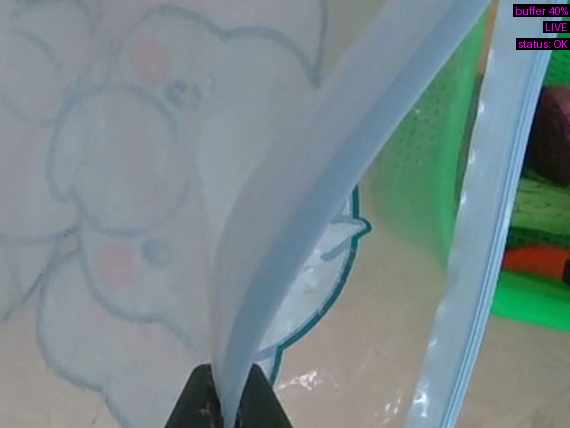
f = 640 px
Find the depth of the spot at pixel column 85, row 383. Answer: 33.0 centimetres
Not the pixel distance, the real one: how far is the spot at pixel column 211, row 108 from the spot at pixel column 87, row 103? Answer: 7.0 centimetres
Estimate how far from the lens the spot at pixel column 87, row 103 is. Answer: 32.4 centimetres
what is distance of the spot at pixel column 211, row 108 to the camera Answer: 35.7 centimetres
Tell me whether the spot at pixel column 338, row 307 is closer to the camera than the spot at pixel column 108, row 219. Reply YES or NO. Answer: NO
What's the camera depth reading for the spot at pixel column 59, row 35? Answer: 31.5 centimetres
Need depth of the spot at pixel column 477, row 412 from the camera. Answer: 46.4 centimetres
